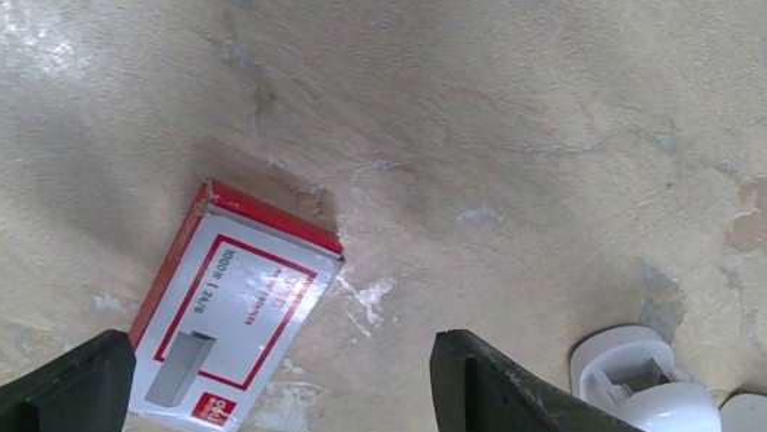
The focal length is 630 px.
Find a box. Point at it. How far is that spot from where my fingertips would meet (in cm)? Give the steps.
Where the fingertips would meet: pixel (289, 344), depth ≈ 14.8 cm
Box: pixel (255, 259), depth ≈ 15.4 cm
Ahead = object depth - fingertip depth = 15.4 - 14.8 = 0.6 cm
Right of the fingertips ≈ -0.9 cm
Down from the fingertips ≈ -2.0 cm
Distance = √(ahead² + right² + down²) = √(0.6² + (-0.9)² + (-2.0)²) = 2.3 cm
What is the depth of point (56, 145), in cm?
15.0
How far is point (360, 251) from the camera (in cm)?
17.1
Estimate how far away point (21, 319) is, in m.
0.173
